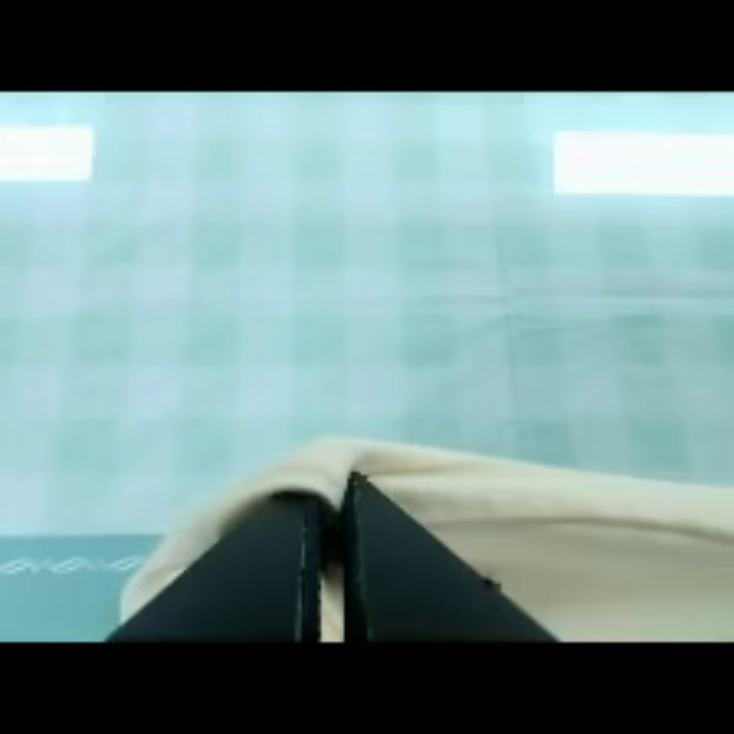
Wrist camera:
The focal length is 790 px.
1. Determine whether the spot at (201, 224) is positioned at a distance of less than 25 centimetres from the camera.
no
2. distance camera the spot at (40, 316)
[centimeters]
Close to 56.1 centimetres.
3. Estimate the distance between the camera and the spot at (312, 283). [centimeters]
The spot at (312, 283) sits about 58.2 centimetres away.
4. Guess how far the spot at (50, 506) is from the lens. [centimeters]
About 51.1 centimetres.
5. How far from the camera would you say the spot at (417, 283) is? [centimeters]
58.5 centimetres, roughly.
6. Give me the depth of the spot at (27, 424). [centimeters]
53.1 centimetres from the camera.
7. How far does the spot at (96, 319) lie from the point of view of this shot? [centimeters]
I'd estimate 56.1 centimetres.
